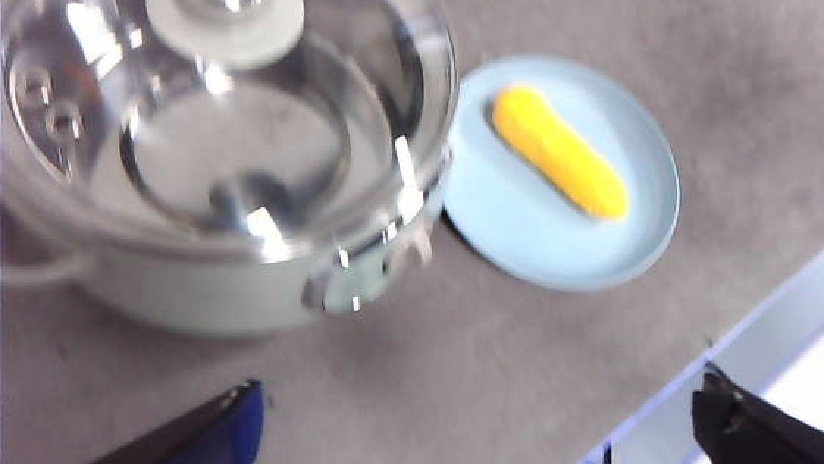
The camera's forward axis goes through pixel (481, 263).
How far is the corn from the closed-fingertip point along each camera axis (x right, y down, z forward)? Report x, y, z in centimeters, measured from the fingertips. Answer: (5.9, -11.3, 37.2)
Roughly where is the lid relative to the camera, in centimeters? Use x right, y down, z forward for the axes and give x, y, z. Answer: (-17.2, -11.8, 44.6)
